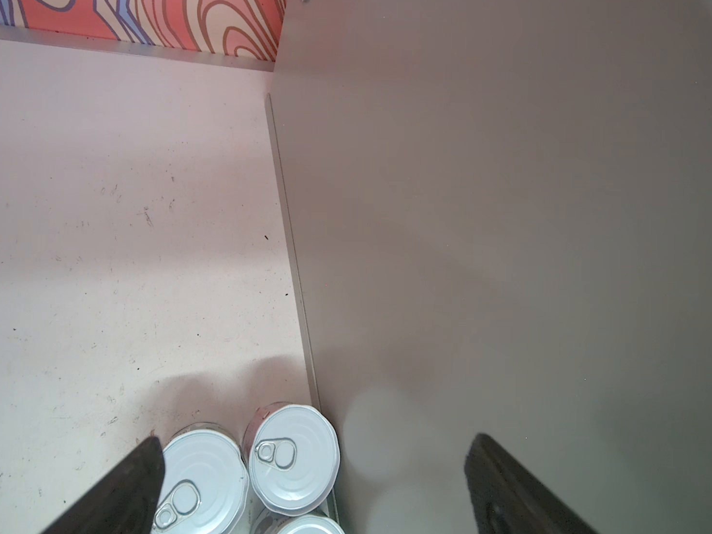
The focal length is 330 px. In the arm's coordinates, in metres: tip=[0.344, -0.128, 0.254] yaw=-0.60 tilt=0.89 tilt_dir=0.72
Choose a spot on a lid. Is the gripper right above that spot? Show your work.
Lid: at (293, 465)
Where the gripper would land: (236, 427)
Offset right in the picture ≈ 0.042 m
Offset up in the picture ≈ -0.024 m
Picture right, in the arm's axes = (cos(yaw), sin(yaw)) = (cos(-0.60), sin(-0.60)) = (0.825, -0.565)
Picture up, in the arm's axes = (-sin(yaw), cos(yaw)) = (0.565, 0.825)
Move = offset right × picture right + offset up × picture up = 0.042 × (0.825, -0.565) + (-0.024) × (0.565, 0.825) = (0.021, -0.044) m
Goal = tip + move = (0.344, -0.128) + (0.021, -0.044) = (0.365, -0.172) m
Distance to move = √(0.021² + (-0.044)²) = 0.049 m
Lined up (within 0.02 m)? 0.049 ≥ 0.02, so no
